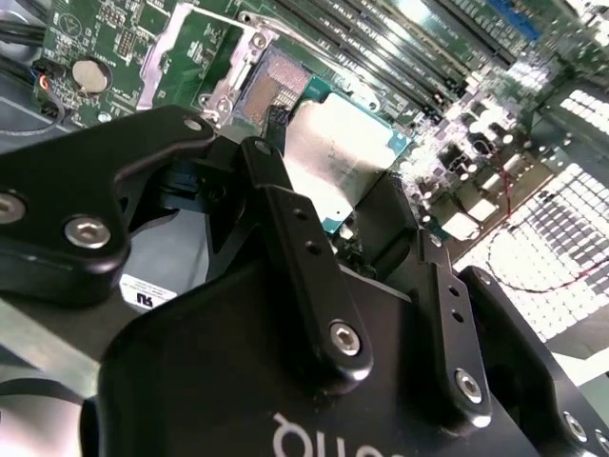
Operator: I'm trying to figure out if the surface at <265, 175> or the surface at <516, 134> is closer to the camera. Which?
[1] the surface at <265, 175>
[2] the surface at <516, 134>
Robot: 1
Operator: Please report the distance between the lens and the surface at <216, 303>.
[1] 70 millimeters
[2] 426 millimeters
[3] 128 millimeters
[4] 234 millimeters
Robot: 1
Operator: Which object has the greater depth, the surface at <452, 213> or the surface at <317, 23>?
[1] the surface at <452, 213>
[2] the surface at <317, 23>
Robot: 1
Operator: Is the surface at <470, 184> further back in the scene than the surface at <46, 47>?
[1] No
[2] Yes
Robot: 2
